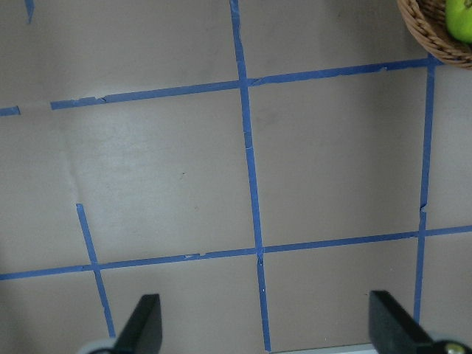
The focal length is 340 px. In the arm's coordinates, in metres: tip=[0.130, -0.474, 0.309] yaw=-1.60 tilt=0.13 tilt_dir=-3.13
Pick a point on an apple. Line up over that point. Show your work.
Apple: pixel (459, 23)
Going straight down, the gripper lands at: (246, 168)
Gap right in the image ≈ 0.228 m
Gap up in the image ≈ 0.164 m
Image right, in the arm's axes = (cos(yaw), sin(yaw)) = (cos(-1.60), sin(-1.60)) = (-0.029, -1.000)
Image up, in the arm's axes = (-sin(yaw), cos(yaw)) = (1.000, -0.029)
Move = gap right × image right + gap up × image up = 0.228 × (-0.029, -1.000) + 0.164 × (1.000, -0.029) = (0.157, -0.233) m
Target = tip + move = (0.130, -0.474) + (0.157, -0.233) = (0.287, -0.707) m
Distance to move = √(0.157² + (-0.233)²) = 0.281 m
Lined up before the move (within 0.02 m)? 0.281 ≥ 0.02, so no
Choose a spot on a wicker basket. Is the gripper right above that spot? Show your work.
Wicker basket: pixel (439, 42)
Going straight down, the gripper lands at: (246, 168)
Gap right in the image ≈ 0.202 m
Gap up in the image ≈ 0.144 m
Image right, in the arm's axes = (cos(yaw), sin(yaw)) = (cos(-1.60), sin(-1.60)) = (-0.029, -1.000)
Image up, in the arm's axes = (-sin(yaw), cos(yaw)) = (1.000, -0.029)
Move = gap right × image right + gap up × image up = 0.202 × (-0.029, -1.000) + 0.144 × (1.000, -0.029) = (0.138, -0.206) m
Target = tip + move = (0.130, -0.474) + (0.138, -0.206) = (0.268, -0.680) m
Distance to move = √(0.138² + (-0.206)²) = 0.248 m
Lined up (within 0.02 m)? 0.248 ≥ 0.02, so no
